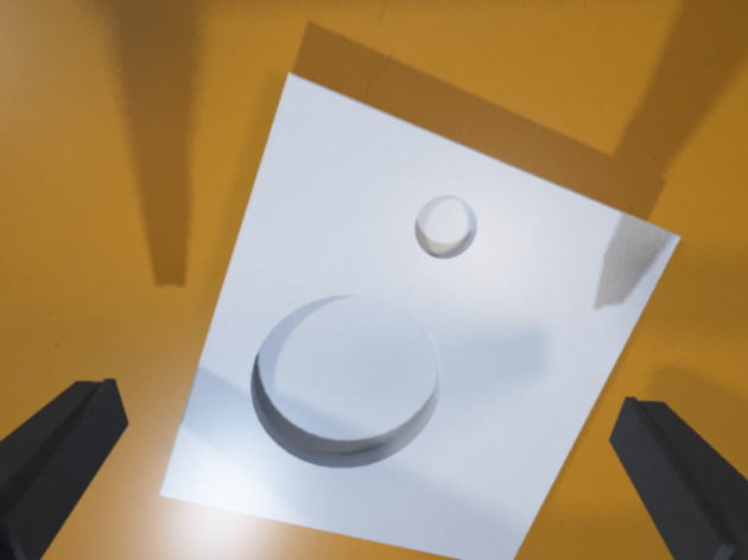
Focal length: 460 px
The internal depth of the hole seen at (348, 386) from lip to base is 0.2in.
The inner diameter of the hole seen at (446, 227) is 0.6in.
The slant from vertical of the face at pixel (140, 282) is 90 deg.
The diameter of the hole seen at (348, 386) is 2.0in.
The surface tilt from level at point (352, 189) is 0 deg.
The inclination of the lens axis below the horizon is 74 deg.
